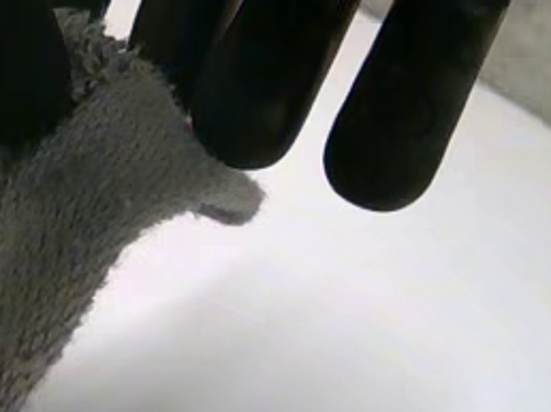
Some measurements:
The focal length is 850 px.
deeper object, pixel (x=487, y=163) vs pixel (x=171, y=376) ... pixel (x=487, y=163)
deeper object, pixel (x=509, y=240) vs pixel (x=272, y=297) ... pixel (x=509, y=240)
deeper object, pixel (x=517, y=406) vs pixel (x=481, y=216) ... pixel (x=481, y=216)
